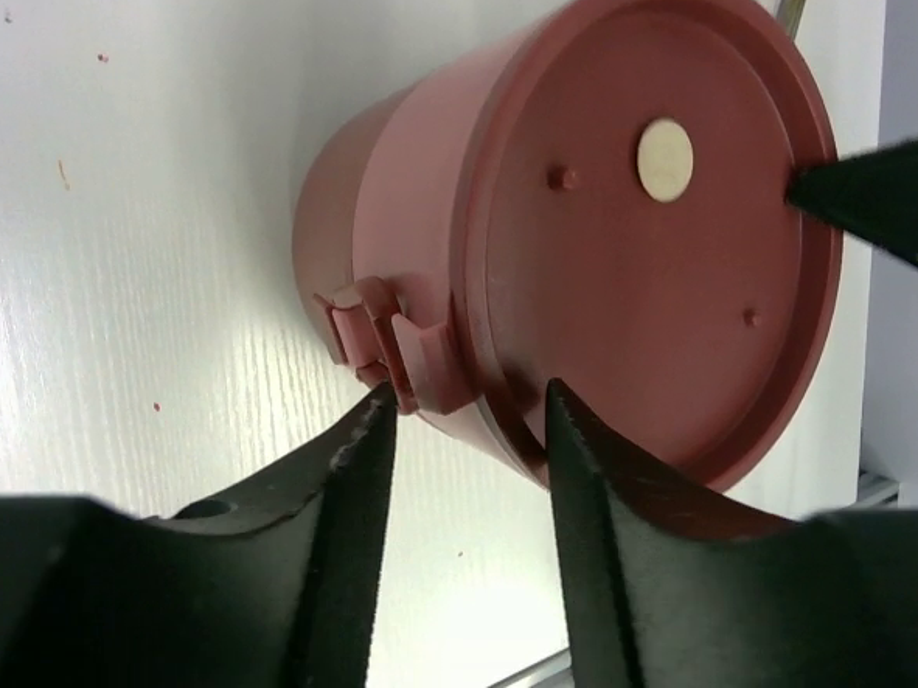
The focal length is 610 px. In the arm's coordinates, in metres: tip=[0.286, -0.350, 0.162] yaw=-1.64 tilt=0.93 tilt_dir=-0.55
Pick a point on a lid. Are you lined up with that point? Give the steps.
Lid: at (640, 267)
Where the gripper would land if lowered vertically: (465, 394)
Offset right in the image ≈ 0.051 m
Offset up in the image ≈ 0.030 m
Image right, in the arm's axes = (cos(yaw), sin(yaw)) = (cos(-1.64), sin(-1.64)) = (-0.069, -0.998)
Image up, in the arm's axes = (-sin(yaw), cos(yaw)) = (0.998, -0.069)
Move = offset right × image right + offset up × image up = 0.051 × (-0.069, -0.998) + 0.030 × (0.998, -0.069) = (0.026, -0.053) m
Target = tip + move = (0.286, -0.350) + (0.026, -0.053) = (0.312, -0.403) m
Length of the move = √(0.026² + (-0.053)²) = 0.059 m
Lined up (within 0.02 m)? 0.059 ≥ 0.02, so no
